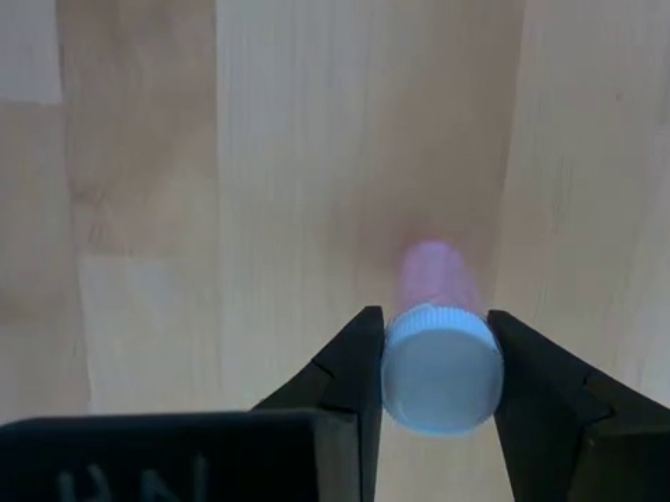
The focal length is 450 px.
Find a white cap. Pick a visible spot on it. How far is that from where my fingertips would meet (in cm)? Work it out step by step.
Where the fingertips would meet: at (443, 334), depth ≈ 11.0 cm
White cap: at (443, 361), depth ≈ 8.8 cm
Forward = object depth − fingertip depth = 8.8 − 11.0 = -2.2 cm
Right of the fingertips ≈ -0.2 cm
Down from the fingertips ≈ 0.2 cm
Straight-line distance = √(forward² + right² + down²) = √((-2.2)² + (-0.2)² + 0.2²) = 2.2 cm
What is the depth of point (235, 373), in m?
0.16
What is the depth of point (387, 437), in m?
0.17
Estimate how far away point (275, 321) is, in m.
0.16
